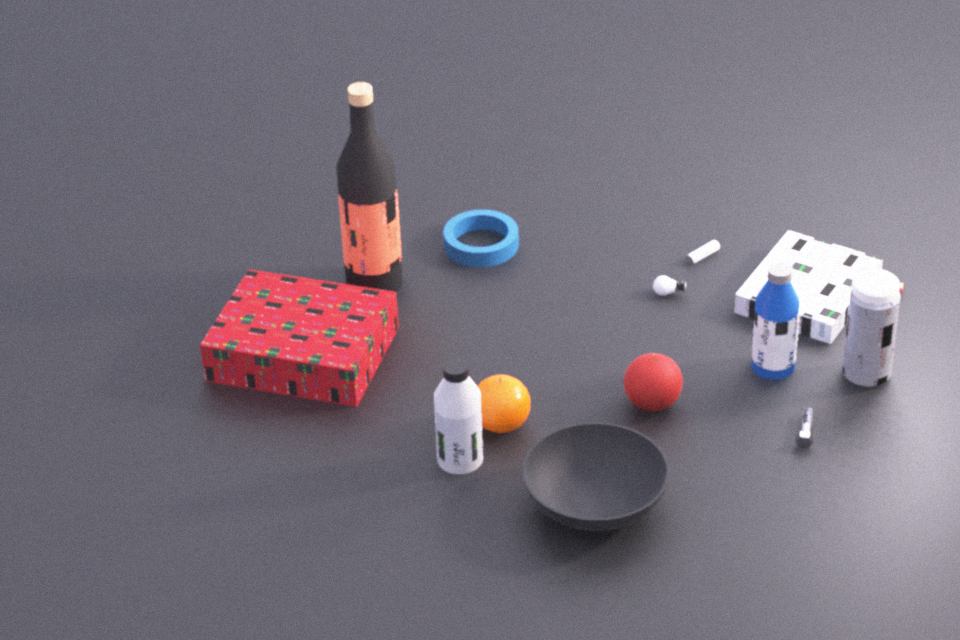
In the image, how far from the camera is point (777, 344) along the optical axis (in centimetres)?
258.4

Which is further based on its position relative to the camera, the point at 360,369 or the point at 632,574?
the point at 360,369

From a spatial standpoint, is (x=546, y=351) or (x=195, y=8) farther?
(x=195, y=8)

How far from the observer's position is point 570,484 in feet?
8.098

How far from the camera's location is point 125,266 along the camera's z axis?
285.1cm

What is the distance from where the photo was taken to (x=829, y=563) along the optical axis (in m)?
2.357

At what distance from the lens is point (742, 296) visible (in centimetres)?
270.5

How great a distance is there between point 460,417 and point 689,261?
1.697ft

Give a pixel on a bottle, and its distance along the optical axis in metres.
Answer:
(368,201), 2.680 metres

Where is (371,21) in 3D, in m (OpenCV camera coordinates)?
(-0.174, -0.478, 3.365)

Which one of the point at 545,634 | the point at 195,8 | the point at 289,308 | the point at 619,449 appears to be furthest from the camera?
the point at 195,8

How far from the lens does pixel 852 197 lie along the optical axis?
2.931m

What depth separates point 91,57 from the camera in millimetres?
3301

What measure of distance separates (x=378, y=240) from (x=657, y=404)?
17.28 inches

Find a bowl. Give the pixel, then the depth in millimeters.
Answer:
(595,475), 2479 millimeters

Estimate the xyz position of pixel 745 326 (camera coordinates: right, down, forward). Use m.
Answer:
(0.342, 0.008, 2.705)

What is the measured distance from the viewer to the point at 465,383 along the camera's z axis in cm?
243.3

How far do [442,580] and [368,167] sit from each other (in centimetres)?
58.1

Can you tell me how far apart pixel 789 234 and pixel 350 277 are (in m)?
0.589
